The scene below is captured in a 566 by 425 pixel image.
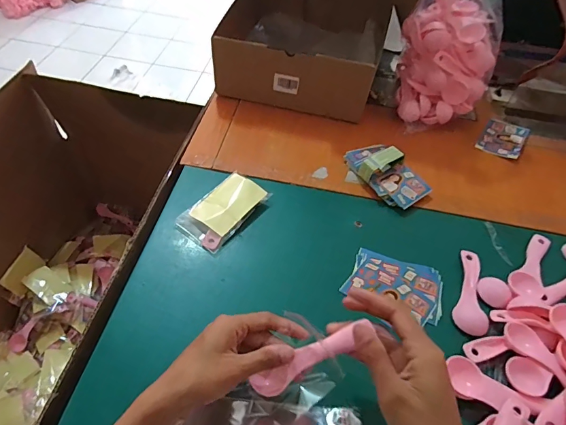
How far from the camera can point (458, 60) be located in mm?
617

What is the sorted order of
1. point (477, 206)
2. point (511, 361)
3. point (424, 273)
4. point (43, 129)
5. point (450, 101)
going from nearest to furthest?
1. point (511, 361)
2. point (424, 273)
3. point (477, 206)
4. point (450, 101)
5. point (43, 129)

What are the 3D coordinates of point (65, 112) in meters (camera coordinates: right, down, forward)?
(-0.471, -0.218, 0.798)

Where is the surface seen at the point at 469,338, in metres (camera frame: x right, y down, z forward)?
(0.192, 0.131, 0.423)

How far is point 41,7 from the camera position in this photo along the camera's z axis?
7.418 ft

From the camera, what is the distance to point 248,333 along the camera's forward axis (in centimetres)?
34.1

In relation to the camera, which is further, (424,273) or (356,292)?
(424,273)

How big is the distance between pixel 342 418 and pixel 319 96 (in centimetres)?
45.9

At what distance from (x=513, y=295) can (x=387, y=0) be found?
530 mm

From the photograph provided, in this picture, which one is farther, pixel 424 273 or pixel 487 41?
pixel 487 41

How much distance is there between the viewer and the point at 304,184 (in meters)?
0.556

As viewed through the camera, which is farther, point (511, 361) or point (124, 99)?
point (124, 99)

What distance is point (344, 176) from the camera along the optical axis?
0.569 metres

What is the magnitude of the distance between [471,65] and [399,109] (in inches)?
4.79

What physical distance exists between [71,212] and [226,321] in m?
0.752

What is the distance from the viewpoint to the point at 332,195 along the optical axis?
54.9cm

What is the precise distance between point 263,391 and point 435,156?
1.475ft

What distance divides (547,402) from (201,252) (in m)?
0.373

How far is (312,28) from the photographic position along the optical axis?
0.774 metres

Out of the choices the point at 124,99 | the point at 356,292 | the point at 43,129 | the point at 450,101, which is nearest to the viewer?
the point at 356,292

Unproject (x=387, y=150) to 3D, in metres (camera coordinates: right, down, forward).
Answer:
(0.144, -0.086, 0.559)

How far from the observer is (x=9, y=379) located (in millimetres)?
696

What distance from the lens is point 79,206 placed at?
0.930 meters
